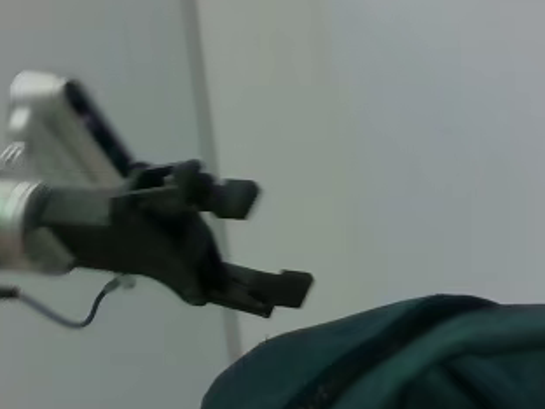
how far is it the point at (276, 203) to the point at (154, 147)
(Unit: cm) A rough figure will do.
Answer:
about 29 cm
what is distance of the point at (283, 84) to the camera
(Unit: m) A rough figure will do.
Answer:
about 1.20 m
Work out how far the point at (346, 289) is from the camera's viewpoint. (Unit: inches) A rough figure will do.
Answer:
about 44 in
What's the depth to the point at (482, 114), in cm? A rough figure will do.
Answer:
about 88 cm
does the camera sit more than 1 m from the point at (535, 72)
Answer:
no
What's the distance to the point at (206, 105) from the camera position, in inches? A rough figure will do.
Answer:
about 56 in
